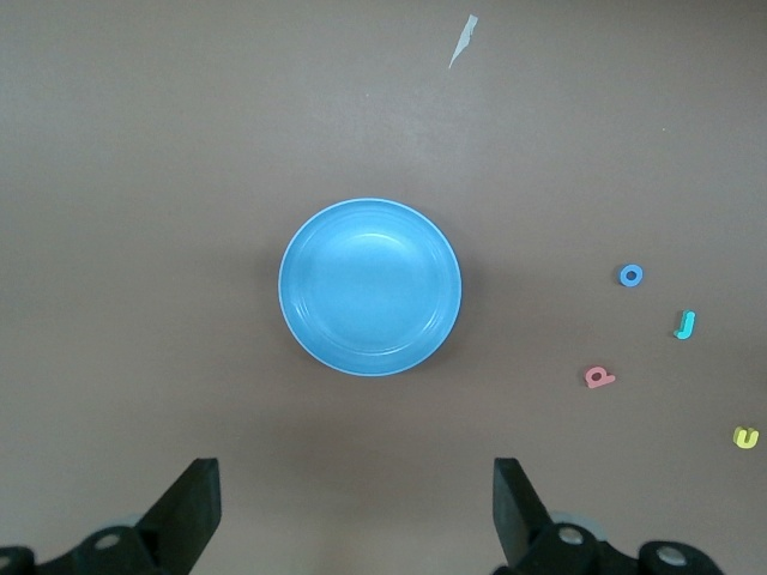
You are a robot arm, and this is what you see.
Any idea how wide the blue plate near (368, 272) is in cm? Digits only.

19.6

